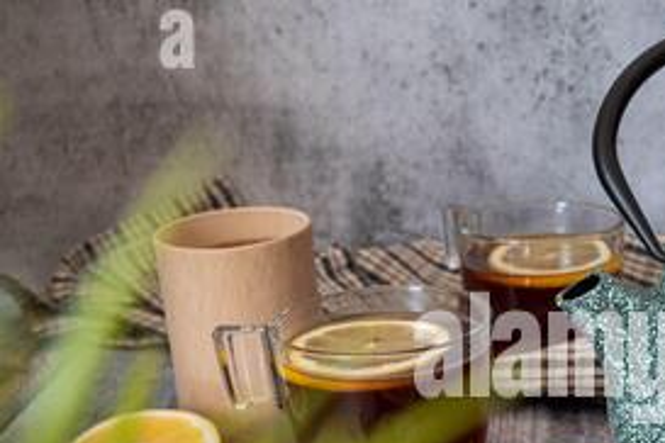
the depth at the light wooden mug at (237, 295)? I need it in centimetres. Approx. 84 centimetres.
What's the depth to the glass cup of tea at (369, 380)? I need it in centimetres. Approx. 76 centimetres.
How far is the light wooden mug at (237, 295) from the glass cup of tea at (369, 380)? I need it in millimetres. Approx. 104 millimetres.
